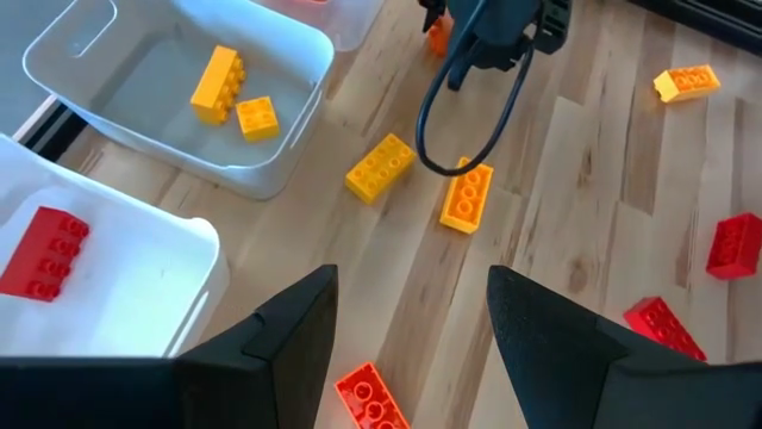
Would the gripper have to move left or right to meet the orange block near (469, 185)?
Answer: Right
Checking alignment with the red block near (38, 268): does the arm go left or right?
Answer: Left
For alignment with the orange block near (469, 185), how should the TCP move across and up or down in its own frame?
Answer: 6.8 cm to the right / 3.8 cm down
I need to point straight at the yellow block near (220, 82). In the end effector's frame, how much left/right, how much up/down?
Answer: 15.5 cm to the left / 5.2 cm up
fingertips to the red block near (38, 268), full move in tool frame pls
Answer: 25.4 cm to the left / 7.0 cm down / 14.3 cm forward
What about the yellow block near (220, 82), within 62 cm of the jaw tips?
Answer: Yes
